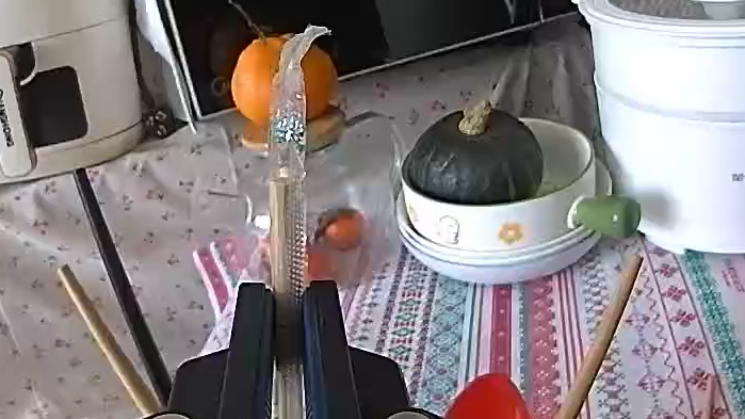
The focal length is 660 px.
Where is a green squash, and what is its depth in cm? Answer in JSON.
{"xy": [479, 156], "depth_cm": 44.7}
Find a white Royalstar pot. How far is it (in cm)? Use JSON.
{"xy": [722, 74], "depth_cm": 34.4}
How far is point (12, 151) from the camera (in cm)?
56.2
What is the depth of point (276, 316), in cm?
11.7
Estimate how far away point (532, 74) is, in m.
0.703
